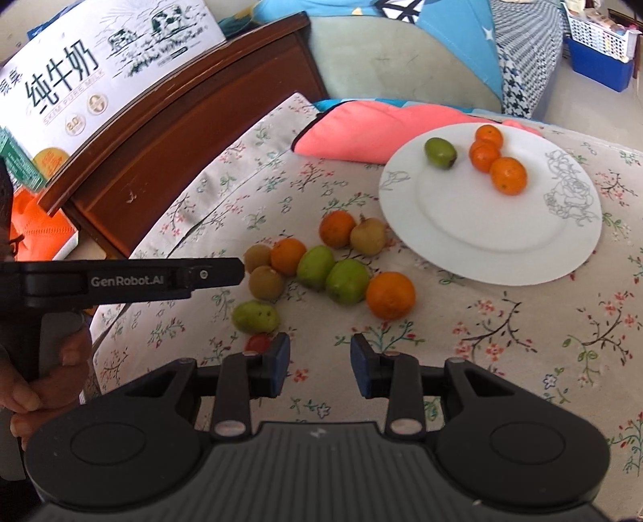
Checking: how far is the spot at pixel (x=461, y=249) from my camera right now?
roughly 197 mm
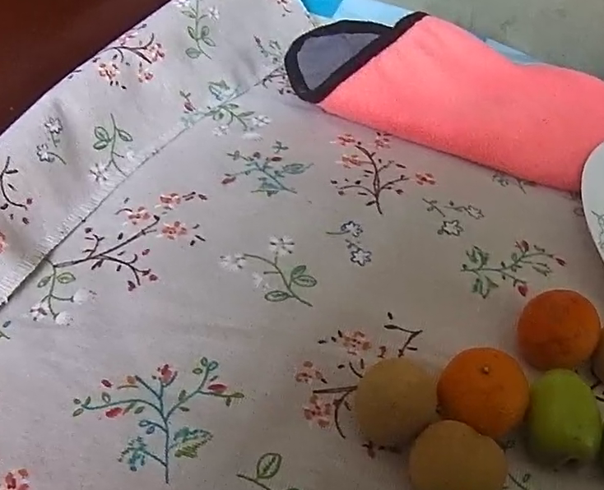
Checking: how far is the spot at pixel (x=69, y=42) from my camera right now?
roughly 278 mm
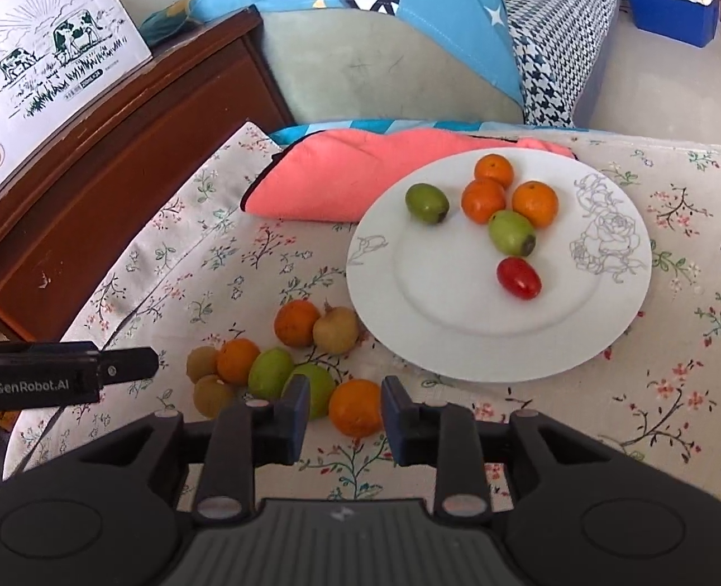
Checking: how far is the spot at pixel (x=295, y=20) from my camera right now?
roughly 417 mm
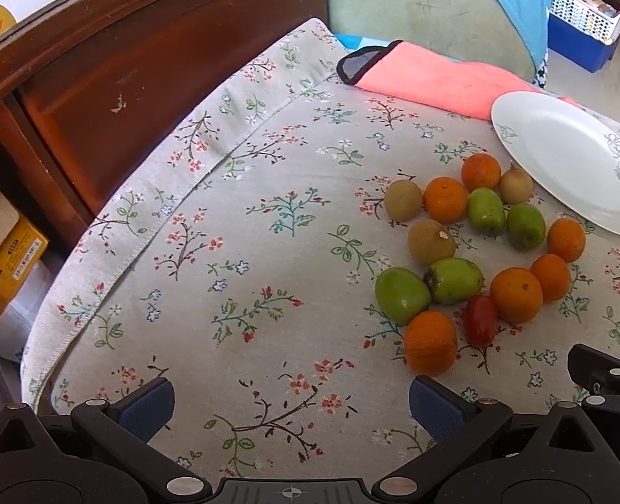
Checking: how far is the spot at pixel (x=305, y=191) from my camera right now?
roughly 269 mm
